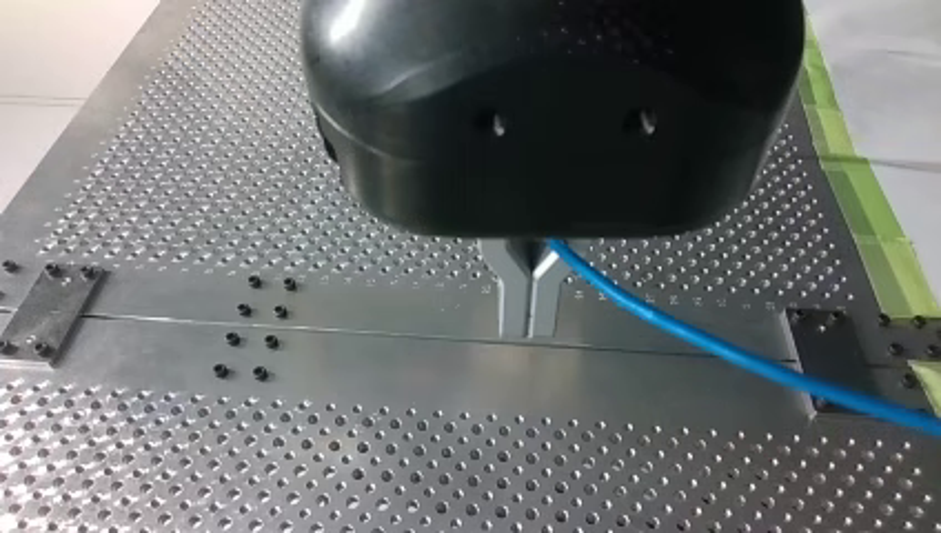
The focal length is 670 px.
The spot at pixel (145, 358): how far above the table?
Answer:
0.000 m
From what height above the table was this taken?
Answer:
0.439 m
